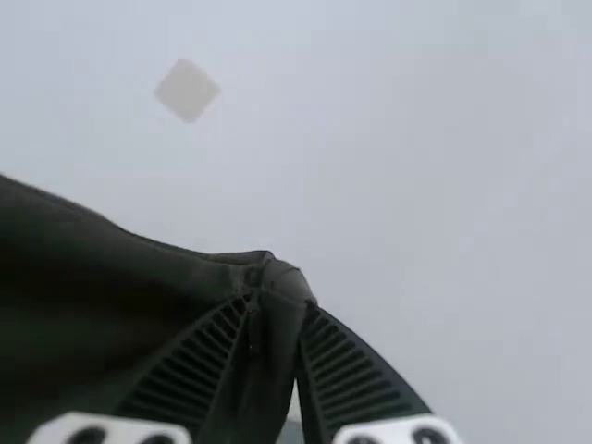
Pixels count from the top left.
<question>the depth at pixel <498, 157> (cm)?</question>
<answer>52.7 cm, roughly.</answer>
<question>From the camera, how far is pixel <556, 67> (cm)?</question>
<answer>About 50.1 cm.</answer>
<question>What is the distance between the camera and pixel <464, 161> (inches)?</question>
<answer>The camera is 20.8 in from pixel <464, 161>.</answer>
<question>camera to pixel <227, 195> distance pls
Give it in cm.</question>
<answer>53.6 cm, roughly.</answer>
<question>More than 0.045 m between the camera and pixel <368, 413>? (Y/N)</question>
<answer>Y</answer>
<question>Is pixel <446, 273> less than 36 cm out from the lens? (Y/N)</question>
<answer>N</answer>
